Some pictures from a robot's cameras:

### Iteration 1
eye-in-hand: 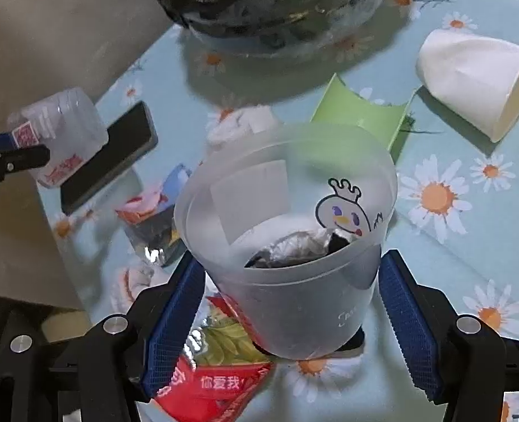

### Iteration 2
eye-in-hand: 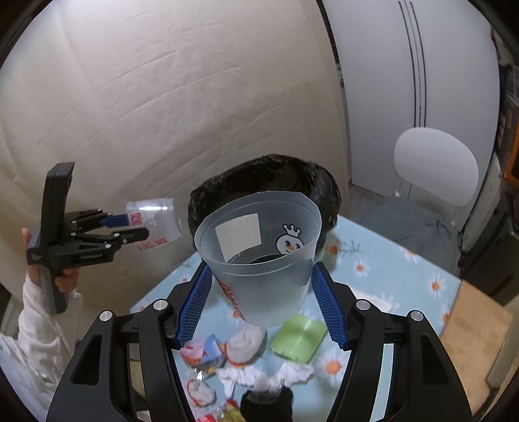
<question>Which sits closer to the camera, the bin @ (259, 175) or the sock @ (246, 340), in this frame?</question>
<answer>sock</answer>
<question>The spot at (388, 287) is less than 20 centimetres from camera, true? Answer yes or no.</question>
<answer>No</answer>
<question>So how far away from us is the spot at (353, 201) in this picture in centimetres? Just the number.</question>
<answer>142.4</answer>
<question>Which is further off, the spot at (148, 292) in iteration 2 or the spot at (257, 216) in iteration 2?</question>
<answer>spot at (148, 292) in iteration 2</answer>
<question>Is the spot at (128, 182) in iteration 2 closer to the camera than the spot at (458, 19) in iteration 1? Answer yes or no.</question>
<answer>No</answer>
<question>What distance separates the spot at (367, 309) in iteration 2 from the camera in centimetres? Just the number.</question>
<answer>6.8</answer>
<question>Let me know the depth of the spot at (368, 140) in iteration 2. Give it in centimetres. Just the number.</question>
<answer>112.5</answer>
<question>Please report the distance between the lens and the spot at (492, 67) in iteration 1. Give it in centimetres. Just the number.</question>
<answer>19.9</answer>
